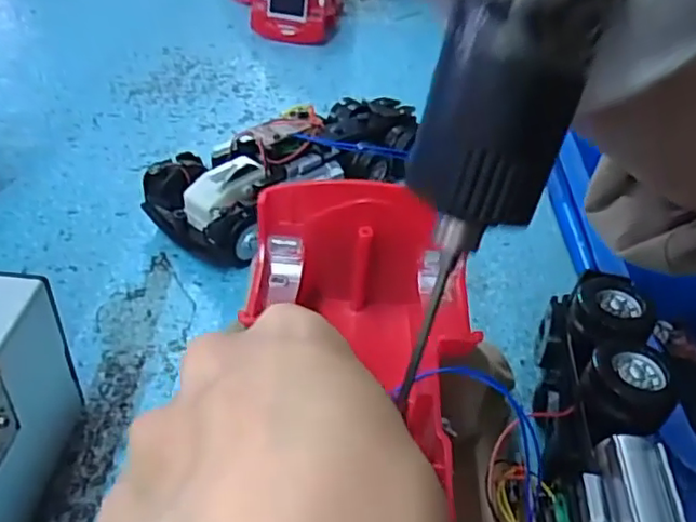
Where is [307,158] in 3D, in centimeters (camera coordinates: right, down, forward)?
(-2.4, -6.2, 39.7)

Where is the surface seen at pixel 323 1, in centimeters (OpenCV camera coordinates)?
(-2.3, -25.0, 63.4)

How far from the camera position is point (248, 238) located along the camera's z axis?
1.201 ft

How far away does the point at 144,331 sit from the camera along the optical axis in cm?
33.7

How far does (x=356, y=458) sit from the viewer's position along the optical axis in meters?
0.12

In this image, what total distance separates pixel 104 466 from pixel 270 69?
0.40 metres

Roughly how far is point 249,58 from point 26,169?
23.6 centimetres

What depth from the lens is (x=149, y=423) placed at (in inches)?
6.13

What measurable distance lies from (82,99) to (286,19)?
0.21 meters

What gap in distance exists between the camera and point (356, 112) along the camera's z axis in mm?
462

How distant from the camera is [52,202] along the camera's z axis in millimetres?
414

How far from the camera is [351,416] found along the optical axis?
0.436 ft

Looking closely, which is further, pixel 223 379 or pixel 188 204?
pixel 188 204

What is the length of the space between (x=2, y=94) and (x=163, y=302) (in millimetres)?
270

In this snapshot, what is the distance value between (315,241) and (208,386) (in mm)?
96

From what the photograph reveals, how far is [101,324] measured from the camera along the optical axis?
0.34 meters

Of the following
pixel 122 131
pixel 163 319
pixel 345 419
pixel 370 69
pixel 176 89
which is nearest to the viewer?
pixel 345 419

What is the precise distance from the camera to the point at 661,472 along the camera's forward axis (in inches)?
7.98

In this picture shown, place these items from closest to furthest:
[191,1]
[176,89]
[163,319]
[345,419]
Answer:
[345,419] → [163,319] → [176,89] → [191,1]

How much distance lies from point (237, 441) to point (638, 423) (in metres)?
0.17

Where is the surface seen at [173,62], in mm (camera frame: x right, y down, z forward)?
(-152, -173, 580)

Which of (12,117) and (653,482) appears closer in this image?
(653,482)

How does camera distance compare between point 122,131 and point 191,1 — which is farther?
point 191,1
